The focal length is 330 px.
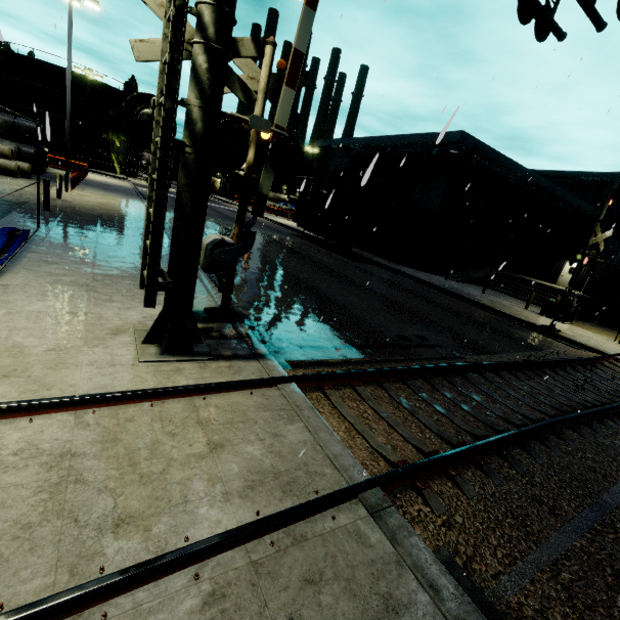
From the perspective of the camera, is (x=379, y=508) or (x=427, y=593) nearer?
(x=427, y=593)

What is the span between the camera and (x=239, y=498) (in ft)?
10.1

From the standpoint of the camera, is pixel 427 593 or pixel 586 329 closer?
pixel 427 593

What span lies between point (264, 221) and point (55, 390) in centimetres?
3773

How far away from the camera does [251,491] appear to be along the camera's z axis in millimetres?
3169

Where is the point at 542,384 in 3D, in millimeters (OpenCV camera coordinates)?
(6178, 1976, 8552)

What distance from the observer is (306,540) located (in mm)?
2829

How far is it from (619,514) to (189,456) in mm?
5856

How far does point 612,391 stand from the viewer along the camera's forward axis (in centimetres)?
948

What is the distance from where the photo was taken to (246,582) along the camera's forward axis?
7.94ft

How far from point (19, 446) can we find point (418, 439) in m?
4.69

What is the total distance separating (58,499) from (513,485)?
5209 mm

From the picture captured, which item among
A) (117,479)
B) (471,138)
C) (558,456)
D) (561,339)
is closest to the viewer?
(117,479)

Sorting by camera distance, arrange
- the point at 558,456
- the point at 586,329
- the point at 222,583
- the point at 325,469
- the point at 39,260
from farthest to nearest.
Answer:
1. the point at 586,329
2. the point at 39,260
3. the point at 558,456
4. the point at 325,469
5. the point at 222,583

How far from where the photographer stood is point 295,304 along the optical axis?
10.3 m

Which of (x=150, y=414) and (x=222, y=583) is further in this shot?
(x=150, y=414)

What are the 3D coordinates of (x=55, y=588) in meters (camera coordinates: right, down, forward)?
(-1.64, 1.81, 2.14)

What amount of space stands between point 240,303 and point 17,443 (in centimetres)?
630

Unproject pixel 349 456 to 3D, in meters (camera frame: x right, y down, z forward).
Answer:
(0.48, 1.77, 3.92)

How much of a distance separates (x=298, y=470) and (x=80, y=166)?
42947 millimetres

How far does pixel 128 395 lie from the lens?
3.88 meters

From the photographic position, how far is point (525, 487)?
14.7ft

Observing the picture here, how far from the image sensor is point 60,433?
10.8ft
